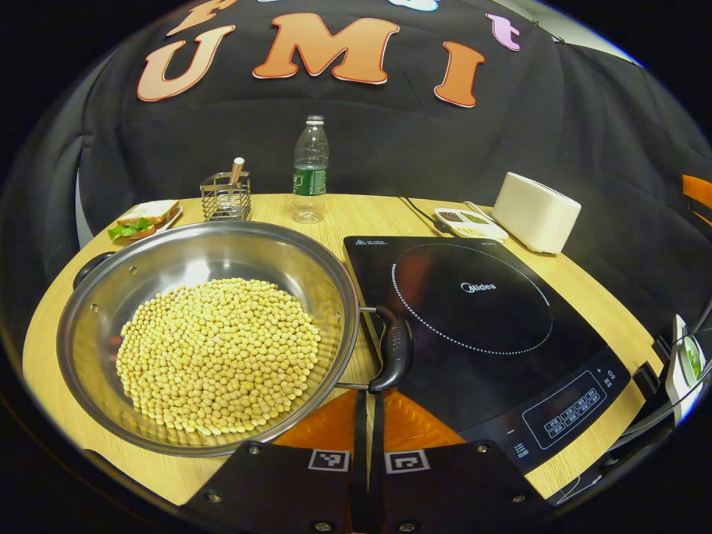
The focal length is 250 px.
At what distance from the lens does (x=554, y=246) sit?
0.454 meters

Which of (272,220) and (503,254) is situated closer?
(503,254)

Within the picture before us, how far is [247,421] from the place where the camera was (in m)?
0.138

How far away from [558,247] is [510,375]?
1.618ft

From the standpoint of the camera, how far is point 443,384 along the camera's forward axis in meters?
0.155

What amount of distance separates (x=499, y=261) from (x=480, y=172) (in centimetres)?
59.5

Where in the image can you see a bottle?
[311, 170]

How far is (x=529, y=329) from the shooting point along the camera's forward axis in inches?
8.16

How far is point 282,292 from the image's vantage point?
0.262m

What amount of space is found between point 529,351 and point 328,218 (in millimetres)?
456

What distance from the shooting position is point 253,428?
0.439ft

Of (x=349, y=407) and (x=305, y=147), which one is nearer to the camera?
(x=349, y=407)

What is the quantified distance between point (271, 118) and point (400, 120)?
14.50 inches

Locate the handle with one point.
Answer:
(395, 350)

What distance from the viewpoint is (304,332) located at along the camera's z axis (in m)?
0.222

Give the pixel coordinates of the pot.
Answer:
(99, 303)

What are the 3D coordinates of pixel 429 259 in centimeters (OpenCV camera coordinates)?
(9.3, -1.1, 30.5)

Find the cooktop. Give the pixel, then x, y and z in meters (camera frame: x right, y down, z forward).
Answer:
[489,373], at (0.106, 0.097, 0.162)

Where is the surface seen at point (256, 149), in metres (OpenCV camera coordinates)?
(-0.289, -0.383, 0.605)

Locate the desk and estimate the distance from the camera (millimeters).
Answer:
[340, 213], 552 millimeters

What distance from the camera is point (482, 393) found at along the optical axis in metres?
0.145

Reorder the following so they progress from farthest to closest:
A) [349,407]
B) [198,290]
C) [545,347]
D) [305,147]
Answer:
[305,147], [198,290], [545,347], [349,407]

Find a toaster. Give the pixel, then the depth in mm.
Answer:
(536, 213), 444 mm
